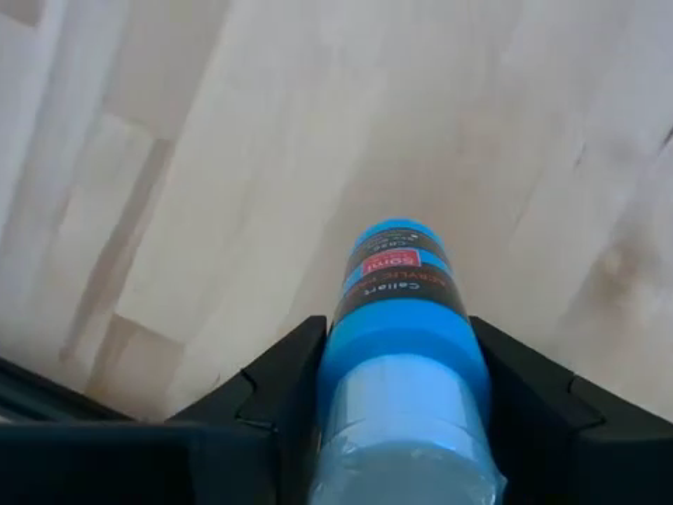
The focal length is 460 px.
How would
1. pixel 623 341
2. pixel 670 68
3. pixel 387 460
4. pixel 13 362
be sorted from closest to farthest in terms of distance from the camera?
pixel 387 460 → pixel 670 68 → pixel 623 341 → pixel 13 362

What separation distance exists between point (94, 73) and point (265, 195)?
11.4 cm

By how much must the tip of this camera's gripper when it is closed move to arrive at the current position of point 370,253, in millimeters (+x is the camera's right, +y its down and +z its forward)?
(-4, -20, 6)

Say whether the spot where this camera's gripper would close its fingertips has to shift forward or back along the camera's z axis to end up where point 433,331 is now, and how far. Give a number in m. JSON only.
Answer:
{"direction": "back", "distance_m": 0.032}

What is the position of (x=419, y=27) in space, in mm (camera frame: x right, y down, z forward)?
(43, -116, 234)

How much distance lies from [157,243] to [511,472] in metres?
0.23

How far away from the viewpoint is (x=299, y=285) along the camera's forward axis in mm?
259

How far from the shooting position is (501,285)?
0.25 metres

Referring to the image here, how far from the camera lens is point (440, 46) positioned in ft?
0.77

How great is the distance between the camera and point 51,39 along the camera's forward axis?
0.819 feet

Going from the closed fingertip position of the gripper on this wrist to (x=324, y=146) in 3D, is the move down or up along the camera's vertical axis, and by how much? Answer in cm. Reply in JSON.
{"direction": "up", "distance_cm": 7.7}

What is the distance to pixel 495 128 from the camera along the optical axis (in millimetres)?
238

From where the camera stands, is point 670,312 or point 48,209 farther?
point 48,209

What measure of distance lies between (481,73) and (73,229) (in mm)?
243

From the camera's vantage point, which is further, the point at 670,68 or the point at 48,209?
the point at 48,209

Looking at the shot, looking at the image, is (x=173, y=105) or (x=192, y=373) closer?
(x=173, y=105)

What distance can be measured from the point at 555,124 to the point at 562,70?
2.7cm

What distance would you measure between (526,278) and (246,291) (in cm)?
15.8

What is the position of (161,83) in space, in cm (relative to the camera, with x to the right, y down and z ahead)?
(-9.5, -9.2, 24.8)

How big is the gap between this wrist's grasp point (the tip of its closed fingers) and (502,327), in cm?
16.7

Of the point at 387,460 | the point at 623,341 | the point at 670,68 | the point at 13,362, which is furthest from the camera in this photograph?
the point at 13,362

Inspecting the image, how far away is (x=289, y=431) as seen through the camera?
0.07m

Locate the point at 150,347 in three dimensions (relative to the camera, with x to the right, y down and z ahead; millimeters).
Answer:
(-111, 57, 272)

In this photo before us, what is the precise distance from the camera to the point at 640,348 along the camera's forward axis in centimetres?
24.8

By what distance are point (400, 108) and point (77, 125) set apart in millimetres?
179

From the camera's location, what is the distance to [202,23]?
242 millimetres

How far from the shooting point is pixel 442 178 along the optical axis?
9.61 inches
